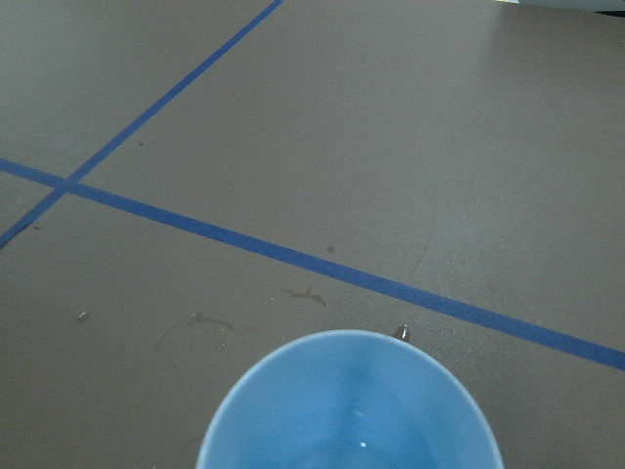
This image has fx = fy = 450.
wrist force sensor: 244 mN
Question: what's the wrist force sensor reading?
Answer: 244 mN

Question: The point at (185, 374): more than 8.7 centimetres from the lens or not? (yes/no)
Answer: yes

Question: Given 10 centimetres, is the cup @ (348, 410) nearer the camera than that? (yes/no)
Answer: no

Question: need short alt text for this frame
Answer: Blue cup on a taped, stained surface

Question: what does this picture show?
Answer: A light blue cup sits at the bottom edge of the frame on a dull grey-brown surface marked with crossing blue lines and a few stains.

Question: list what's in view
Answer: light blue cup, blue tape lines, grey-brown surface, small specks and stains

